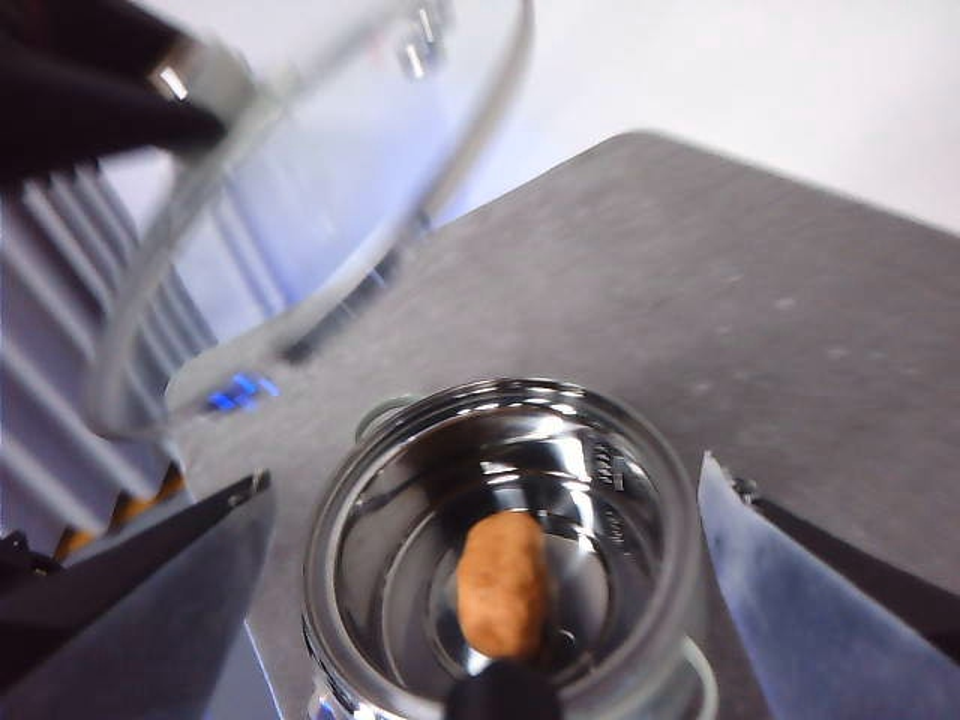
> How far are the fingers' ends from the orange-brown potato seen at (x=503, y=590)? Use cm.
The fingertips are 29.2 centimeters from the orange-brown potato seen at (x=503, y=590).
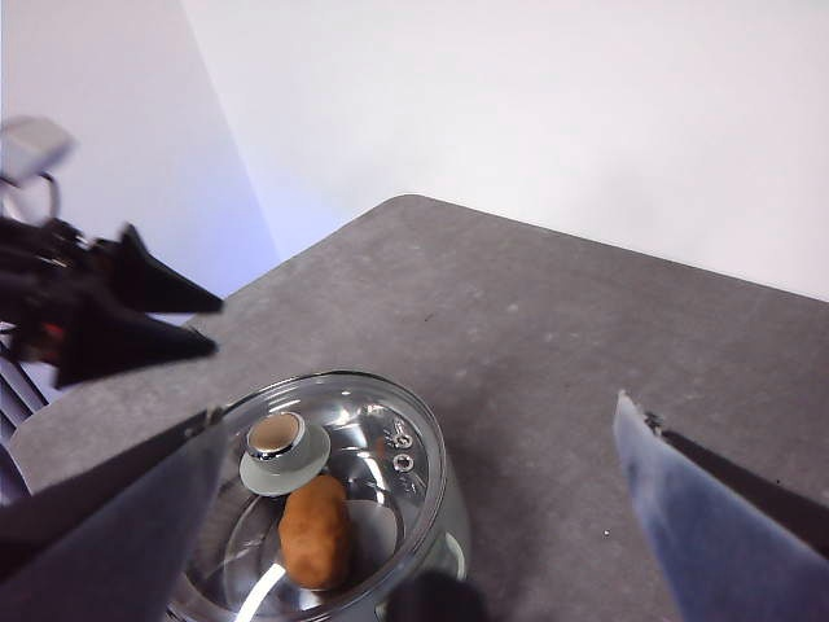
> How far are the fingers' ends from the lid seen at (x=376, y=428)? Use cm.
The fingertips are 41.4 centimeters from the lid seen at (x=376, y=428).
